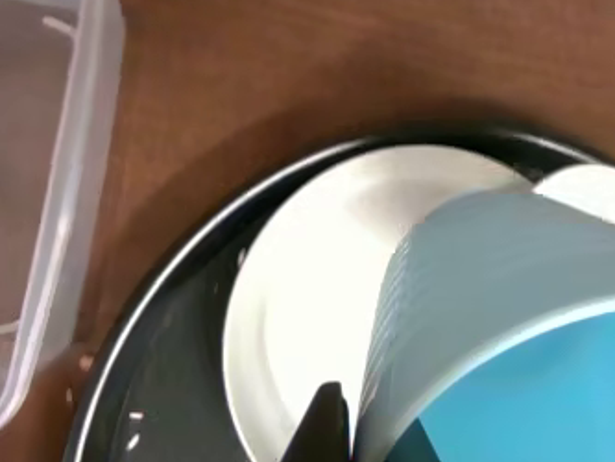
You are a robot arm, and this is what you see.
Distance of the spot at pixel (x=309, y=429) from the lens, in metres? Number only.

0.078

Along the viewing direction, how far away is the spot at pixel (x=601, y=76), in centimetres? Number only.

32.3

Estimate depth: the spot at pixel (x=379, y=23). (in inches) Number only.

12.2

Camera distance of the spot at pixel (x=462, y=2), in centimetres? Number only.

31.7

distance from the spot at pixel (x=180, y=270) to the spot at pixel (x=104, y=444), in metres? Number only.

0.082

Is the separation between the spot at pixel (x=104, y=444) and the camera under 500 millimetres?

yes

